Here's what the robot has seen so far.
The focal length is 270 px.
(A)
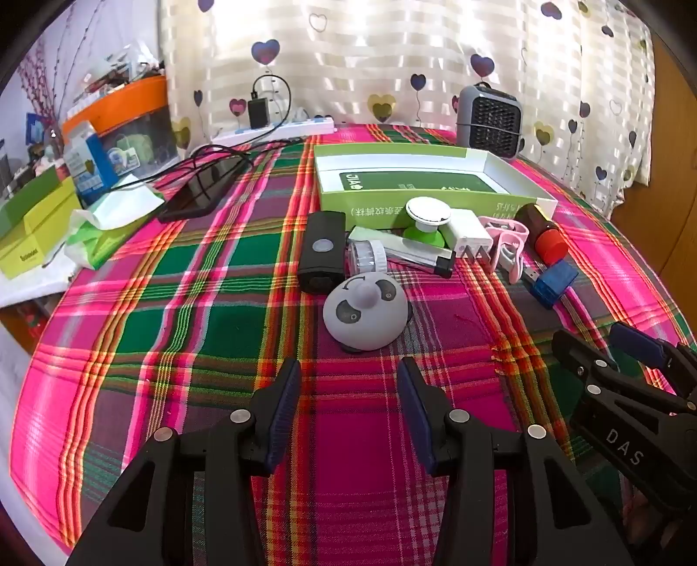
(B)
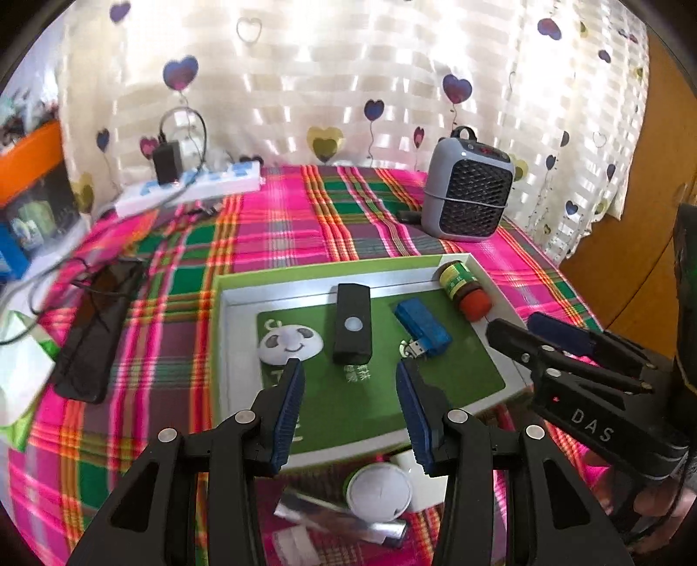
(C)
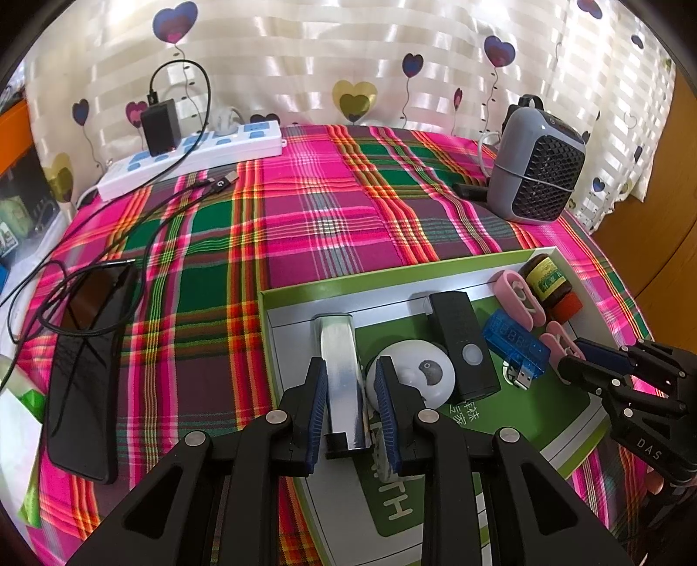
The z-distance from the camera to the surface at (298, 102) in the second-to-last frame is 37 cm.
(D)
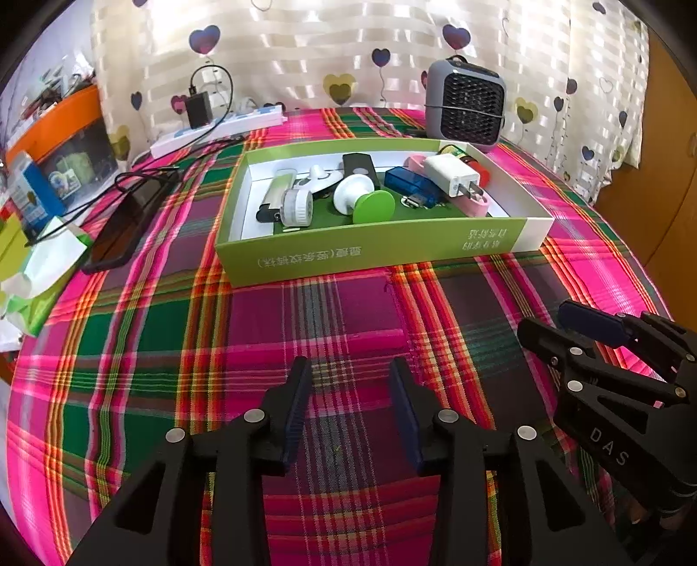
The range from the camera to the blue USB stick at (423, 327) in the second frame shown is 20 cm.
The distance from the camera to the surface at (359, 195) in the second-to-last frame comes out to 24 cm.
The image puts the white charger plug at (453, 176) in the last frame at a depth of 18 cm.
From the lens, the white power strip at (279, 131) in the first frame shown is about 44 cm away.
